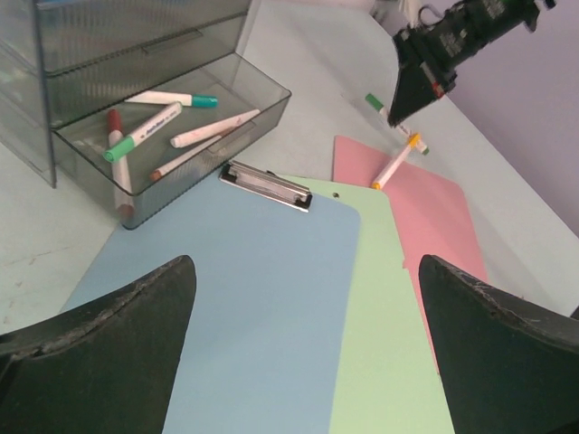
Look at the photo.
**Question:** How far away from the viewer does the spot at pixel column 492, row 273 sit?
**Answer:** 49.4 cm.

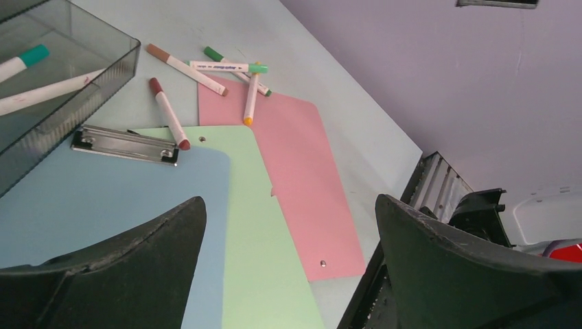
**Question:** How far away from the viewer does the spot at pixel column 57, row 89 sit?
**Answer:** 29.7 cm.

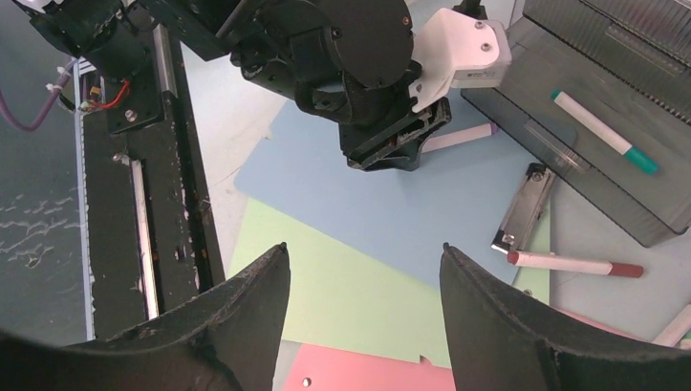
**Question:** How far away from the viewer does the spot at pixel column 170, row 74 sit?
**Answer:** 54.4 cm.

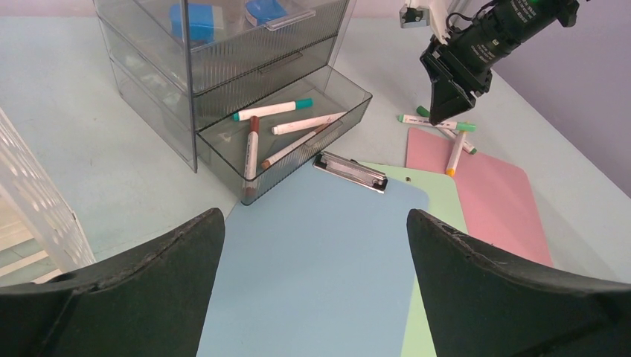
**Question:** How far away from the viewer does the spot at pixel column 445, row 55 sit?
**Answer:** 41.5 cm.

